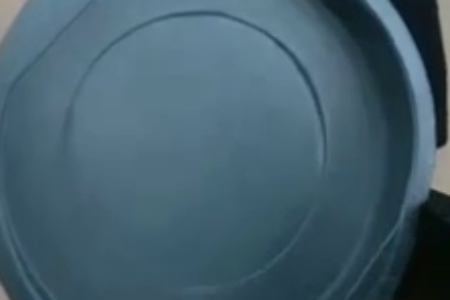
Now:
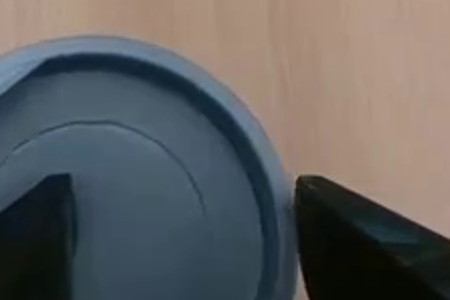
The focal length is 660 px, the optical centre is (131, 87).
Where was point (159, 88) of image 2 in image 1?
moved
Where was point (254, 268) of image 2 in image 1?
moved
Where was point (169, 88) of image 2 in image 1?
moved
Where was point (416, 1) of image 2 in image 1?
out of view
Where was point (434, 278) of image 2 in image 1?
on the gripper
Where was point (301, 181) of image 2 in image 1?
on the gripper
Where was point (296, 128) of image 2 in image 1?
out of view
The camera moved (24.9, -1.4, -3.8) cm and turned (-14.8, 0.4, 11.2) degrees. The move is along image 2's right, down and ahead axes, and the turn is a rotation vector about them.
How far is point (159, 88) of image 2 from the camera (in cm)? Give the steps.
In image 1: it moved, so can't triangulate
Depth ~ 10.8 cm
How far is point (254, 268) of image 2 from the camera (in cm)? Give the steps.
In image 1: it moved, so can't triangulate
Depth ~ 10.5 cm
